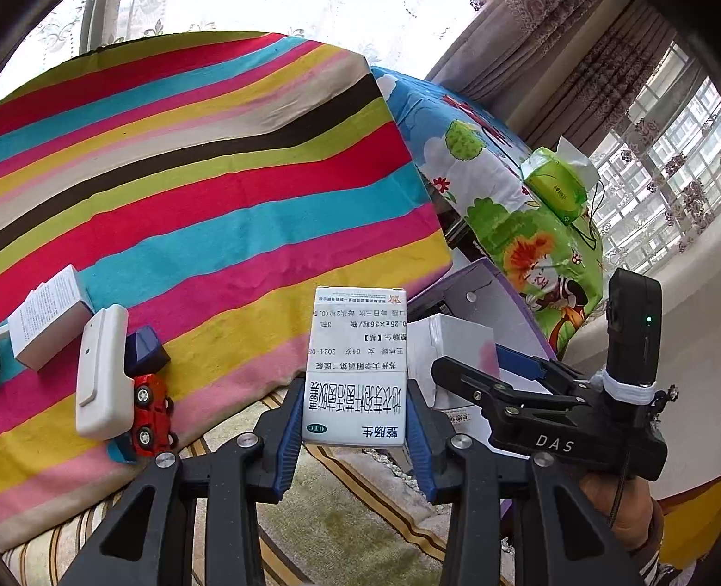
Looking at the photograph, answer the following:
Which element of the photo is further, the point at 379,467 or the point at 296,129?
the point at 296,129

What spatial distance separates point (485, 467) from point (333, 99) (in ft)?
1.52

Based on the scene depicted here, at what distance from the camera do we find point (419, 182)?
38.3 cm

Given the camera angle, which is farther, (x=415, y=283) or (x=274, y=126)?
(x=274, y=126)

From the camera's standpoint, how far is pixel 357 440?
0.311 feet

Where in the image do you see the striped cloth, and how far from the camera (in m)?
(218, 200), 0.270 m

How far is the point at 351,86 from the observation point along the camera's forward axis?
35.0 centimetres

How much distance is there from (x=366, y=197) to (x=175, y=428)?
0.34 m

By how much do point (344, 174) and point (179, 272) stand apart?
0.849ft

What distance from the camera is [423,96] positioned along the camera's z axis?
0.47 m

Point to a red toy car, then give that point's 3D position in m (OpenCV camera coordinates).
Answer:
(152, 413), at (-0.127, 0.071, 0.128)

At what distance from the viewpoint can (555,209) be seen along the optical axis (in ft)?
1.43

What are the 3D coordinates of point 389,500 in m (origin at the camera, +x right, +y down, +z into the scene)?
(0.017, 0.118, 0.131)

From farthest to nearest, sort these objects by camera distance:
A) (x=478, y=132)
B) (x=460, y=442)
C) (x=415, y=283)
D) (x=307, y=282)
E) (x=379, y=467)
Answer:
(x=478, y=132) → (x=415, y=283) → (x=307, y=282) → (x=379, y=467) → (x=460, y=442)

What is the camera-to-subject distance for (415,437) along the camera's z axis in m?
0.09

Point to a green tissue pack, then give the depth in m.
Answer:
[556, 186], 0.406 m

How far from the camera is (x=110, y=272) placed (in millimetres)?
181

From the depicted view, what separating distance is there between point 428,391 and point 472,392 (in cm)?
3.7

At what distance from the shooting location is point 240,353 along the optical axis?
20.0 cm

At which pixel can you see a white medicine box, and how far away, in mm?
(357, 361), 109 mm

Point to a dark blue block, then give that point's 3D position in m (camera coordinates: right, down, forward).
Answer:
(147, 348), at (-0.142, 0.034, 0.149)

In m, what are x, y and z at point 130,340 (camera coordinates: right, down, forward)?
(-0.156, 0.029, 0.144)
